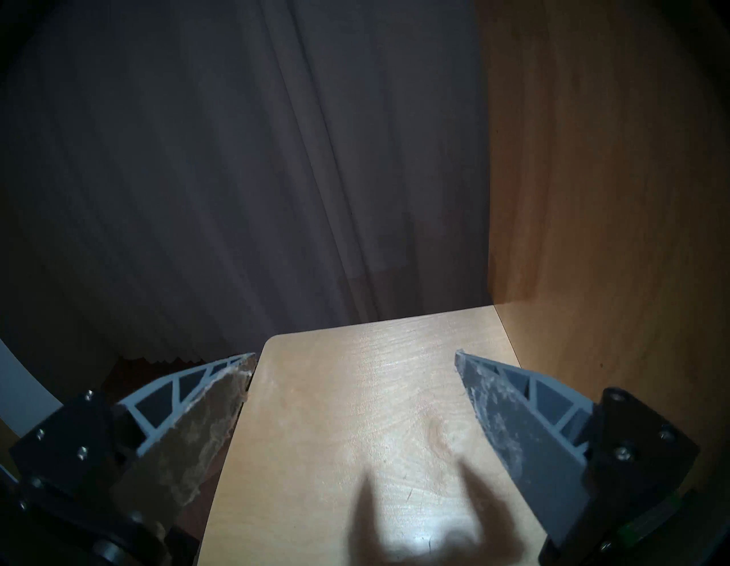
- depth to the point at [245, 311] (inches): 47.2
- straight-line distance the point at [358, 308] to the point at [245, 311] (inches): 19.7
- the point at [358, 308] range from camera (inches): 44.9
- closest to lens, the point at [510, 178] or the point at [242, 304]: point at [510, 178]
